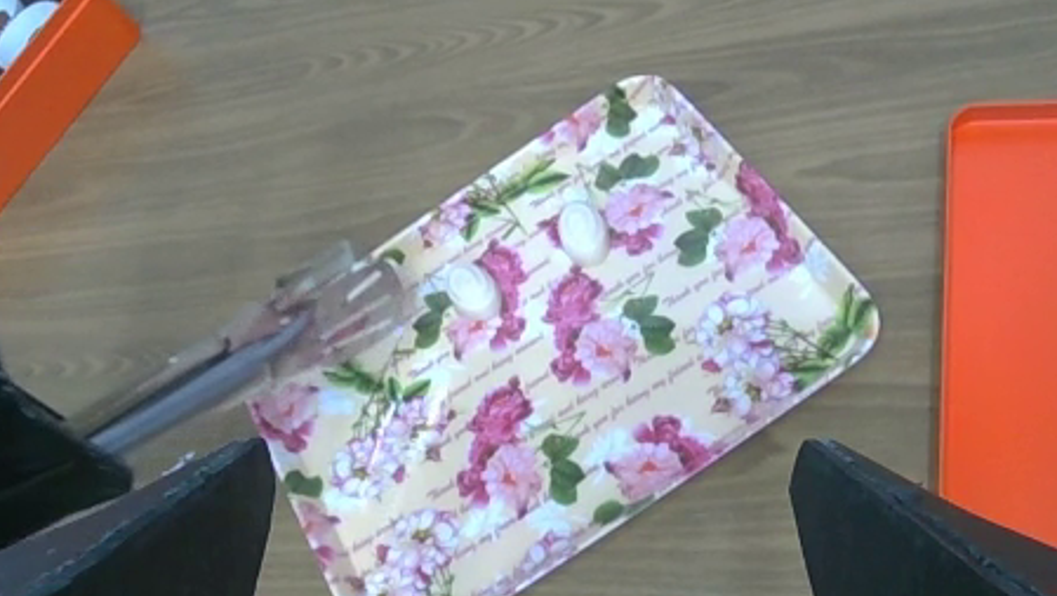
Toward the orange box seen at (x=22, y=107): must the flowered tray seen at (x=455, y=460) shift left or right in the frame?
Left
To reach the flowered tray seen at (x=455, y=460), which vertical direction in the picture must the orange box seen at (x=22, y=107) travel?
Down
